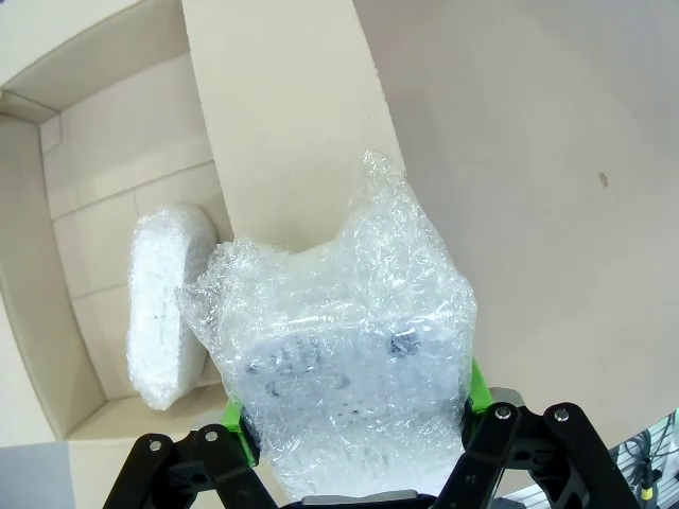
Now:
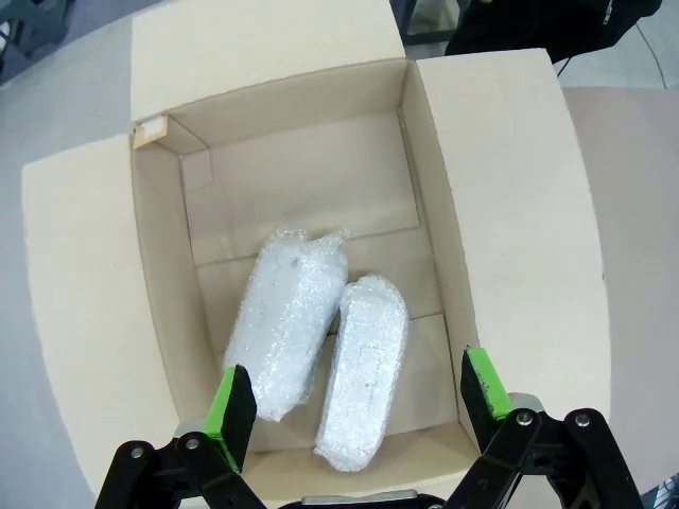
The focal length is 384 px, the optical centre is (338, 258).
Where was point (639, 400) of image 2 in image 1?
[552, 347]
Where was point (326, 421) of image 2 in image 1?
[131, 357]
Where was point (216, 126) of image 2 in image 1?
[50, 91]
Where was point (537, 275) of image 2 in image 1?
[306, 180]
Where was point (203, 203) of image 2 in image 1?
[55, 162]
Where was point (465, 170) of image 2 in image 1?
[217, 78]
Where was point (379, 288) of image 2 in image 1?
[163, 217]
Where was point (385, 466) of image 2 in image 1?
[207, 410]
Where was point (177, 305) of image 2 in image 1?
[25, 256]
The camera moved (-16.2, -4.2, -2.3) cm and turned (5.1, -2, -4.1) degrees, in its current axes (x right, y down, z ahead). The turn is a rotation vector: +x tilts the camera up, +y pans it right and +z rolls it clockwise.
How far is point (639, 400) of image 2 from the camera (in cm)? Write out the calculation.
In image 1: (552, 347)
Lens distortion: too large to triangulate
Estimated depth: about 37.1 cm
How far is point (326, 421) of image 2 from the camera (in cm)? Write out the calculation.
In image 1: (131, 357)
Lens distortion: too large to triangulate
Estimated depth: about 30.7 cm
